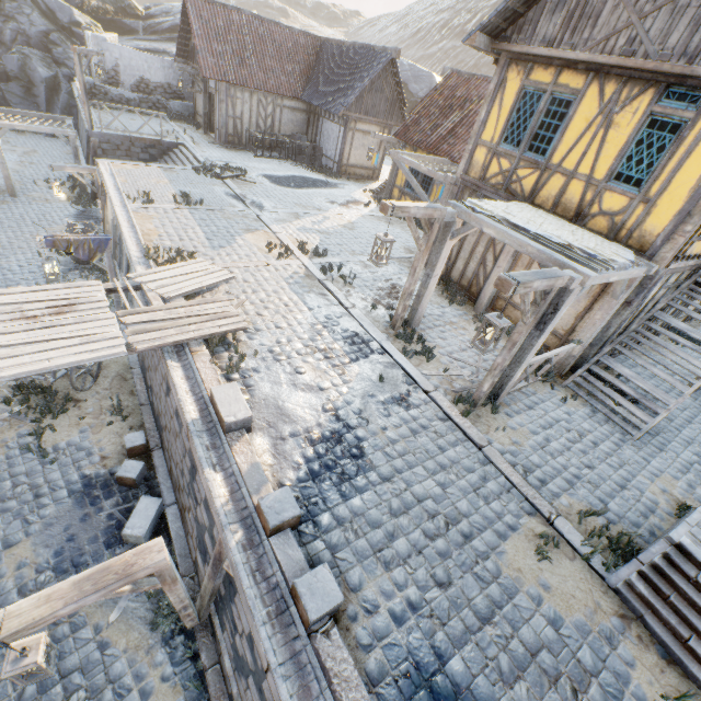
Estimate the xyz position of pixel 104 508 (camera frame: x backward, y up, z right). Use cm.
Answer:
(-711, -321, -499)

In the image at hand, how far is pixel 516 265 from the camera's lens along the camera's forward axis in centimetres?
960

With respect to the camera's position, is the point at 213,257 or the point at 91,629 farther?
the point at 213,257

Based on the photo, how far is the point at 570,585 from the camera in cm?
468

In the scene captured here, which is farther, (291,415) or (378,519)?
(291,415)

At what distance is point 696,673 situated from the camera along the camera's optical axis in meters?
4.09

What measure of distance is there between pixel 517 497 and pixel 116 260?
14.0 m

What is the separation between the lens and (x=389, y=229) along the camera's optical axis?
14.8 m

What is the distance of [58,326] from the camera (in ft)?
19.3

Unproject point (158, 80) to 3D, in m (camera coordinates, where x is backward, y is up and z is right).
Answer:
(-21.41, 16.49, -11.74)

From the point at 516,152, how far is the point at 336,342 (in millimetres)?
6812

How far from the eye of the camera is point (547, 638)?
413 centimetres

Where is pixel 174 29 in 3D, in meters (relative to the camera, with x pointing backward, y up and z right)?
(-30.11, 27.62, -15.10)

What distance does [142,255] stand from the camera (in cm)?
865

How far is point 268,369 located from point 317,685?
4.47 m

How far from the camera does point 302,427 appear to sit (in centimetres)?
571

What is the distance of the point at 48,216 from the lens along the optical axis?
15.8 m

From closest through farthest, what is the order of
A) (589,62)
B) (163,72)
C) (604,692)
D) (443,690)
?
(443,690), (604,692), (589,62), (163,72)

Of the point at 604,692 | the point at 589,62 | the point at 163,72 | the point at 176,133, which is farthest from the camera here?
the point at 163,72

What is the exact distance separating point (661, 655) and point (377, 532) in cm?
368

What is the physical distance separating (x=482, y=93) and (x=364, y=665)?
18014 millimetres

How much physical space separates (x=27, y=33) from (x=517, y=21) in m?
32.3

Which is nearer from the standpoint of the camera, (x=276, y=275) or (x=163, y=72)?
(x=276, y=275)
